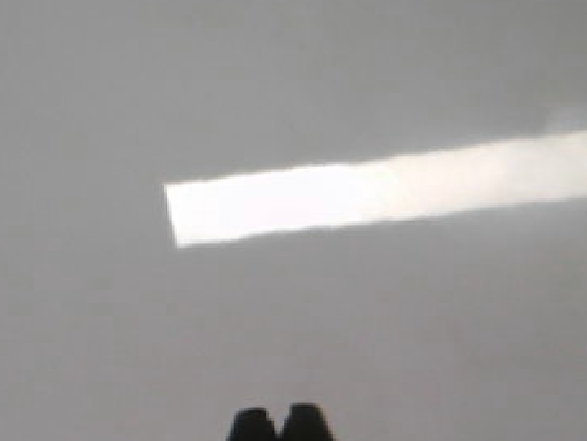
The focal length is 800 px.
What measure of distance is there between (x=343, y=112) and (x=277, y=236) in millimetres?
44

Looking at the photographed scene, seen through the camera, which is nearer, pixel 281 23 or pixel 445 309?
pixel 445 309

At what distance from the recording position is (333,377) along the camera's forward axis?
8.47 inches

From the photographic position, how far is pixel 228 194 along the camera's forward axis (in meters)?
0.238

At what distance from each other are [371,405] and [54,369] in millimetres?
89

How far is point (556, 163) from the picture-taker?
23.2cm

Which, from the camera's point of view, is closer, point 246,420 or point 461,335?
point 246,420

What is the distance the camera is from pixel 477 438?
0.206 metres

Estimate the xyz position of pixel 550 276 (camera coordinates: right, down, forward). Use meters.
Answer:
(0.070, 0.015, 0.220)

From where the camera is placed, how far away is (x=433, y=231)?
22.8 cm

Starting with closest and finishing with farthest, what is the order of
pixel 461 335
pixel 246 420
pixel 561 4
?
pixel 246 420
pixel 461 335
pixel 561 4

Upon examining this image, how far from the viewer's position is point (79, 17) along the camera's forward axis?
0.267 metres

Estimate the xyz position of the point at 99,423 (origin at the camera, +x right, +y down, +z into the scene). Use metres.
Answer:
(-0.053, 0.055, 0.216)

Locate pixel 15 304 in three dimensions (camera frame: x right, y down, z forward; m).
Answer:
(-0.081, 0.024, 0.232)

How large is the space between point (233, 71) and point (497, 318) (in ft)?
0.362

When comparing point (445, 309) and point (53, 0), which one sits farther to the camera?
point (53, 0)

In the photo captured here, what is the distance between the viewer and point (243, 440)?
100 millimetres

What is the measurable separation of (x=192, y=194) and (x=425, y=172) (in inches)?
2.72

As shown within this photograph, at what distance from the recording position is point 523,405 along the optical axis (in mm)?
208

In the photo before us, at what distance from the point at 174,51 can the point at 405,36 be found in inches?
2.88

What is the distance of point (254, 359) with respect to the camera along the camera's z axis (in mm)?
219

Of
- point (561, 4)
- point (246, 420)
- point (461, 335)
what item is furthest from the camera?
point (561, 4)

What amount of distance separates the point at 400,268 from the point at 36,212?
0.110m
